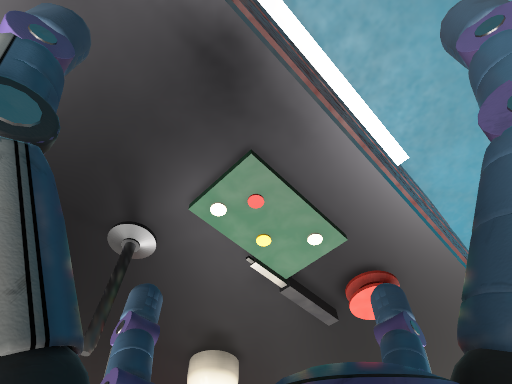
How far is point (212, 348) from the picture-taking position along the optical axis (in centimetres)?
66.2

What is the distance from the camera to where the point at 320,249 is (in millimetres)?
493

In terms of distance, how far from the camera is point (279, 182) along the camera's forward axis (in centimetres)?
42.3

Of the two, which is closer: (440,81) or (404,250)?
(404,250)

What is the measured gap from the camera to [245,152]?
1.350ft

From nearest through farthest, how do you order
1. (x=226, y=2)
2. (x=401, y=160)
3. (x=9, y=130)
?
(x=9, y=130)
(x=226, y=2)
(x=401, y=160)

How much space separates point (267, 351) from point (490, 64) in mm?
685

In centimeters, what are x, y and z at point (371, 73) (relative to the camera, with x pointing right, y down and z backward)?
(43.4, -44.5, -124.1)

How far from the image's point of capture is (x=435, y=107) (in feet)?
4.331

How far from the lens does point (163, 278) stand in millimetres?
542

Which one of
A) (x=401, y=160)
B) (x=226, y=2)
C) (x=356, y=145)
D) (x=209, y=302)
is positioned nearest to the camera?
(x=226, y=2)

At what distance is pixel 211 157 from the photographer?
1.361 feet

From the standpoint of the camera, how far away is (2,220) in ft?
0.189

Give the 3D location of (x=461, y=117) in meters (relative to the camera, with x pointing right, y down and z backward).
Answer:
(0.838, -0.304, -1.346)

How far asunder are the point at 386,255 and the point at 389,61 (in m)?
0.952

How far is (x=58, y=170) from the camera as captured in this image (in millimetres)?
422

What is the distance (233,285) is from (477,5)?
1.665ft

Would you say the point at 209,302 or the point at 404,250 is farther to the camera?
the point at 209,302

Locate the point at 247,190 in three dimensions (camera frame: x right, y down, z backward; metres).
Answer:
(-0.011, -0.002, -0.430)

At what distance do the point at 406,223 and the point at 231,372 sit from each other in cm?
44.0

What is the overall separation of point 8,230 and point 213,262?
477mm

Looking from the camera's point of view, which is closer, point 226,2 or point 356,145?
point 226,2

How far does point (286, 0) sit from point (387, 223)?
0.927 meters
